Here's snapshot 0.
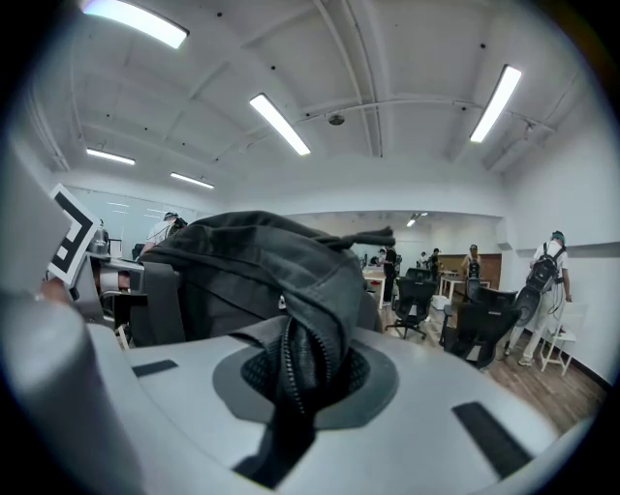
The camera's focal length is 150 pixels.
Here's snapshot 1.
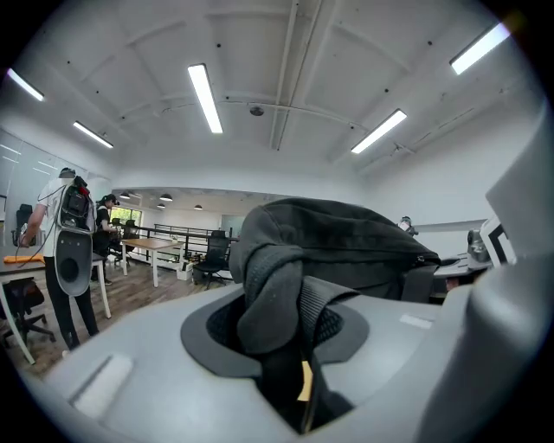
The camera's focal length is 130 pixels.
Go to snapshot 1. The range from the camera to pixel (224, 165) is 315 cm.
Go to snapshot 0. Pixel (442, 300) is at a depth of 286 cm.
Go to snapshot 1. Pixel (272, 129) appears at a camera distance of 264 cm.
